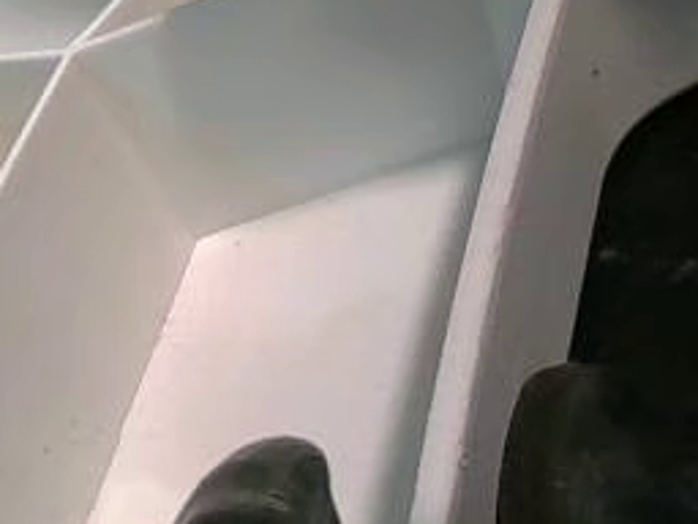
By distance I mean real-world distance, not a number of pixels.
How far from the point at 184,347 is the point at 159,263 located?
0.043 ft

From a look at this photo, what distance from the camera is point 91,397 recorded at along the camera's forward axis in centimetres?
14.2

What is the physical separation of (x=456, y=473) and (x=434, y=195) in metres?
0.067

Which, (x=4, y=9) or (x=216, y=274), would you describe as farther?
(x=4, y=9)

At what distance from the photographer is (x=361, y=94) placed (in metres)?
0.147

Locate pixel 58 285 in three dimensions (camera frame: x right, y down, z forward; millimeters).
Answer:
(-37, 3, 139)

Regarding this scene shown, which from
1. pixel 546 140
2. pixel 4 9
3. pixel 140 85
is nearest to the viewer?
pixel 546 140

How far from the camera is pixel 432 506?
85mm

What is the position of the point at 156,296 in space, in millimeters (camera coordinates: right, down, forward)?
(-27, 5, 154)

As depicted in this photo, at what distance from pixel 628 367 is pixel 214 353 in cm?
5.6

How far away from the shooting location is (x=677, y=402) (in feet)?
0.387

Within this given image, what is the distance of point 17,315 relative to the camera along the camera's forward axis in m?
0.132

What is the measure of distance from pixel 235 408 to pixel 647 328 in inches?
2.04

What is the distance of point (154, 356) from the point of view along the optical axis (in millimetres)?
152

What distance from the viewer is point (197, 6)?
5.59 inches

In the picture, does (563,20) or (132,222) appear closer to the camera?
(563,20)

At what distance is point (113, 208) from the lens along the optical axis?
0.149m

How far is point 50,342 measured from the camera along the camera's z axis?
0.445 feet

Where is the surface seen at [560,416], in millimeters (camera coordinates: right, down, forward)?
(17, 13, 90)

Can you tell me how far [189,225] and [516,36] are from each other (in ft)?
0.182

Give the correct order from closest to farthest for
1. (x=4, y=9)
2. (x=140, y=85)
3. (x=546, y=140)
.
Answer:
(x=546, y=140) < (x=140, y=85) < (x=4, y=9)

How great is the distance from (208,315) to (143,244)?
13 mm
